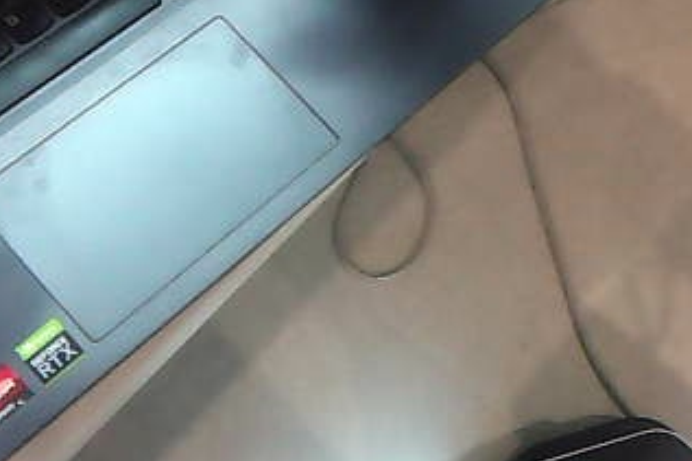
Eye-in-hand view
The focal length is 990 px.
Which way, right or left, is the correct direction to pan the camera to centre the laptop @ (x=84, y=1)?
left

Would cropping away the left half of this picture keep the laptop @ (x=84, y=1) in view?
no

